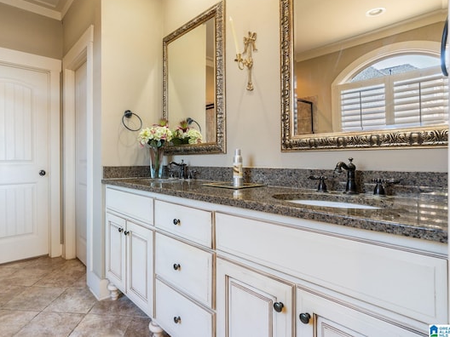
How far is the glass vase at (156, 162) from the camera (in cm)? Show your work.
Endpoints: (155, 147), (158, 178)
True span ≈ 24.8 cm
Span in the image = √((158 - 155)² + (178 - 147)²) = 31 px
Focal length ≈ 270 px
Distance = focal length · true span / span in the image = 270 · 24.8 / 31 = 216.0 cm
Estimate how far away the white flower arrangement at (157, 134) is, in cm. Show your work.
Endpoints: (139, 143), (170, 129)
True span ≈ 26.0 cm
Span in the image = √((170 - 139)² + (143 - 129)²) = 34 px
Distance = focal length · true span / span in the image = 270 · 26.0 / 34 = 206.5 cm
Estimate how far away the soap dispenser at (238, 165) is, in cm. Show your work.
Endpoints: (237, 148), (238, 187)
True span ≈ 21.6 cm
Span in the image = √((238 - 237)² + (187 - 148)²) = 39 px
Distance = focal length · true span / span in the image = 270 · 21.6 / 39 = 149.5 cm
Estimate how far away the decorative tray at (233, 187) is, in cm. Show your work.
Endpoints: (201, 184), (265, 186)
True span ≈ 35.5 cm
Span in the image = √((265 - 201)² + (186 - 184)²) = 64 px
Distance = focal length · true span / span in the image = 270 · 35.5 / 64 = 149.8 cm
